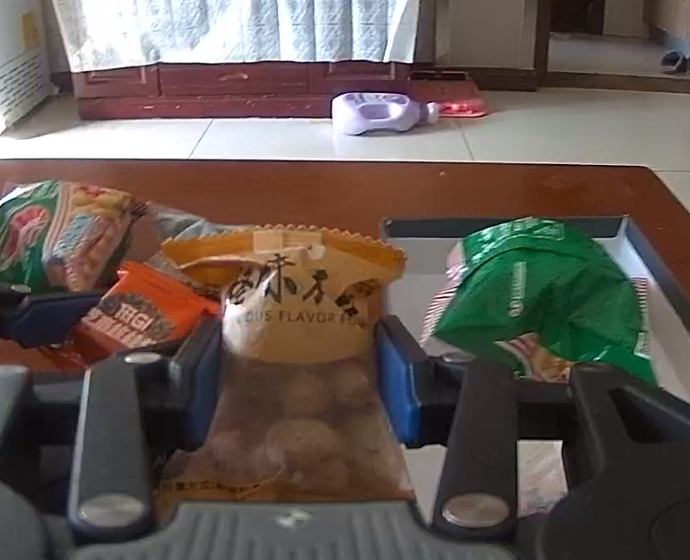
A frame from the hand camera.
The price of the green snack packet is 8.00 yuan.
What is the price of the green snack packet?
The green snack packet costs 8.00 yuan.
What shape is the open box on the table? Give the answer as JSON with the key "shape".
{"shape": "rectangular"}
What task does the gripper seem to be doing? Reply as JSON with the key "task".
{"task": "picking up or moving a snack packet"}
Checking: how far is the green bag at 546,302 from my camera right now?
approximately 0.29 m
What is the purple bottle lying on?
The tiled floor
